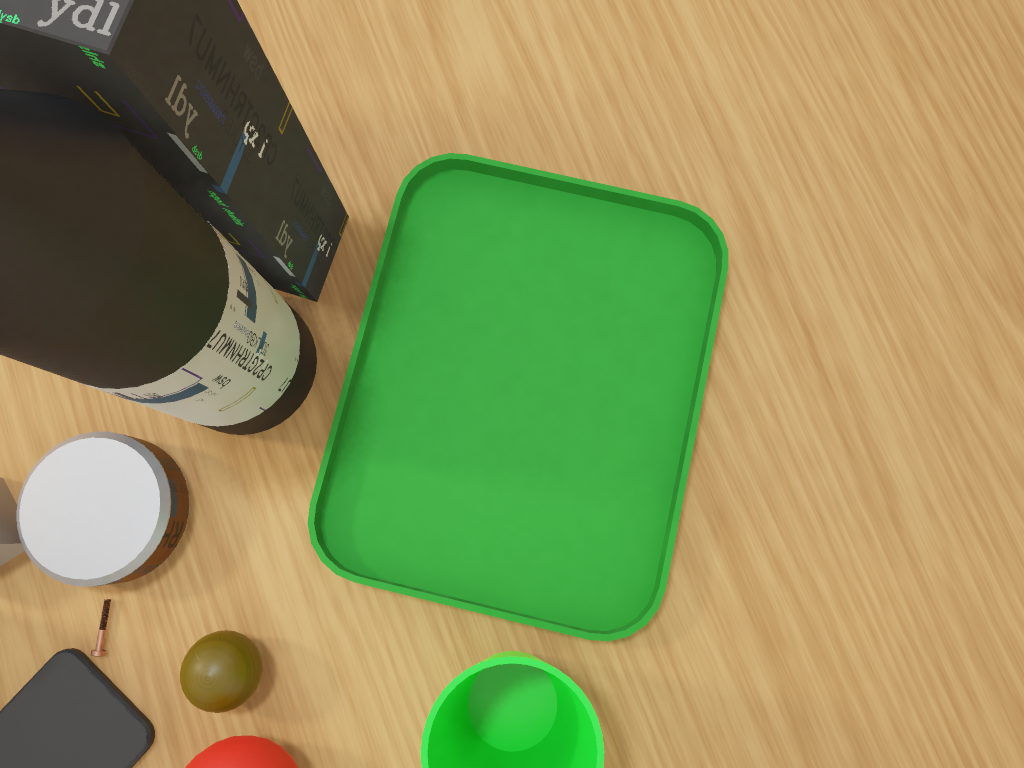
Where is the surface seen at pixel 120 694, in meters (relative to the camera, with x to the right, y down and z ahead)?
(-0.220, 0.174, 0.452)

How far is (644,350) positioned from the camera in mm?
490

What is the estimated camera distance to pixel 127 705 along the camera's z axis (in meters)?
0.449

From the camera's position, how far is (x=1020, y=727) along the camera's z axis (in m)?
0.453

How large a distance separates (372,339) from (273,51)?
0.685ft

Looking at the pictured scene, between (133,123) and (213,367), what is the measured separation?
0.353 feet

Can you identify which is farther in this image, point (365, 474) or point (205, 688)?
point (365, 474)

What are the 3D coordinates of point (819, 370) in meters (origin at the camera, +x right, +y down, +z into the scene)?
(0.187, -0.008, 0.491)

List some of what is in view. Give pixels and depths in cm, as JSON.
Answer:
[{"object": "can", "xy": [102, 509], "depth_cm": 44.2}, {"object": "bolt", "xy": [102, 630], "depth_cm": 45.8}]

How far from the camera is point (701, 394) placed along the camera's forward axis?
470 millimetres

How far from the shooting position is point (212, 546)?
47.2 cm

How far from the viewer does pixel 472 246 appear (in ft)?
1.650

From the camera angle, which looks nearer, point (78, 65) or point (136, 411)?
point (78, 65)

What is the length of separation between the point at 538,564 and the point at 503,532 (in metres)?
0.027

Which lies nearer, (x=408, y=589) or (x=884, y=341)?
(x=408, y=589)

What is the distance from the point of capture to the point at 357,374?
0.485 meters

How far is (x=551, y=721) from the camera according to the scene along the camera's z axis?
0.450 metres

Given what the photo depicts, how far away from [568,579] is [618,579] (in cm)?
2.9
